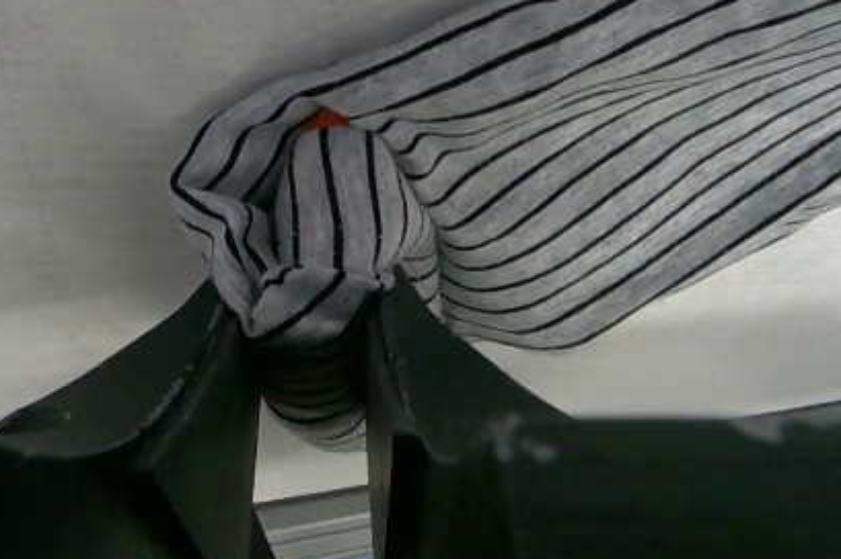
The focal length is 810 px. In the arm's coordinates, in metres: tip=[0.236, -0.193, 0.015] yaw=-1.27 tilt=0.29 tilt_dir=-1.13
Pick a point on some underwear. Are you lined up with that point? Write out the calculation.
Underwear: pixel (681, 136)
Spot straight below the gripper: (309, 230)
Offset right in the image: about 0.067 m
Offset up in the image: about 0.018 m
Image right, in the arm's axes = (cos(yaw), sin(yaw)) = (cos(-1.27), sin(-1.27)) = (0.296, -0.955)
Image up, in the arm's axes = (-sin(yaw), cos(yaw)) = (0.955, 0.296)
Move = offset right * image right + offset up * image up = 0.067 * (0.296, -0.955) + 0.018 * (0.955, 0.296) = (0.037, -0.059) m
New position = tip + move = (0.236, -0.193) + (0.037, -0.059) = (0.273, -0.252) m
Distance to move = sqrt(0.037^2 + (-0.059)^2) = 0.070 m
Lined up (within 0.02 m)? 0.070 >= 0.02, so no
